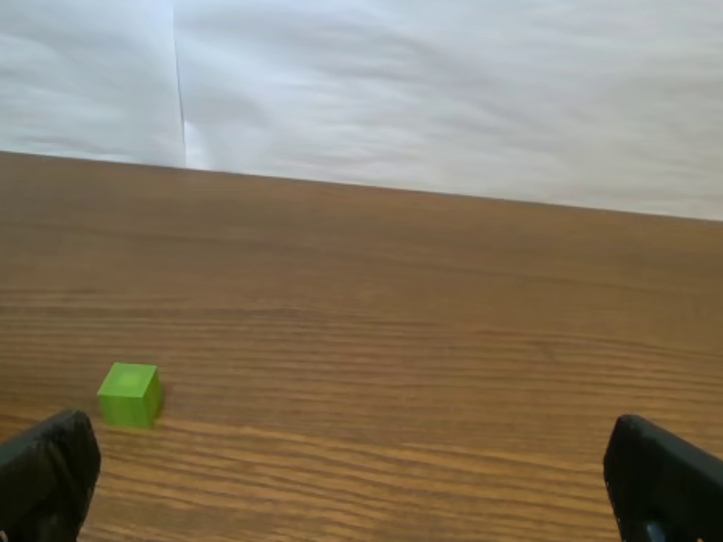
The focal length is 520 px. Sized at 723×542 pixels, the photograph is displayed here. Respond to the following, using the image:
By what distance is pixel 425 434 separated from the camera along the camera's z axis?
0.318m

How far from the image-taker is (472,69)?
56.5 centimetres

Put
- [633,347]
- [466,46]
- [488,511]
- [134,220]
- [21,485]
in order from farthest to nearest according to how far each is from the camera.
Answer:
[466,46] > [134,220] > [633,347] > [488,511] > [21,485]

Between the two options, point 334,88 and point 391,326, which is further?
point 334,88

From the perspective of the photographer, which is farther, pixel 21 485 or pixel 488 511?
pixel 488 511

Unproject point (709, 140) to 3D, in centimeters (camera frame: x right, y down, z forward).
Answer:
(39.3, -14.7, 59.6)

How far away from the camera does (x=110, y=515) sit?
252mm

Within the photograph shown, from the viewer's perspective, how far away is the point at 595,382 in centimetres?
37.5

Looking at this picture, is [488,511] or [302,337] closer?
[488,511]

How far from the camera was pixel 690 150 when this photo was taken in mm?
603

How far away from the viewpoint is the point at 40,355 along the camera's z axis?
0.345 m

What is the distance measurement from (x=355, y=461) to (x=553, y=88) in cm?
46.4

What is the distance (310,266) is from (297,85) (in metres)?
0.232

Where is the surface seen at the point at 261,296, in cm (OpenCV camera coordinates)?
(-8.3, 2.1, 42.8)

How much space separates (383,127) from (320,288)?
0.813 feet

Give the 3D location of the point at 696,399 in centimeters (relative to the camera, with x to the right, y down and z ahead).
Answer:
(23.7, 9.1, 37.0)

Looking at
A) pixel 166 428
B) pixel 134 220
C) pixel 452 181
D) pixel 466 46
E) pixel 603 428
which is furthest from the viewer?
pixel 452 181

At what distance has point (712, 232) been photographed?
24.34 inches

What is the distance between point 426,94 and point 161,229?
31.9 cm

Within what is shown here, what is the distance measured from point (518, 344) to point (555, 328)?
43 mm

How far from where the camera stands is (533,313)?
1.446 ft

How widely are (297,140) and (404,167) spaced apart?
131mm

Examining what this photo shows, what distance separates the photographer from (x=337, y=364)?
1.198 ft
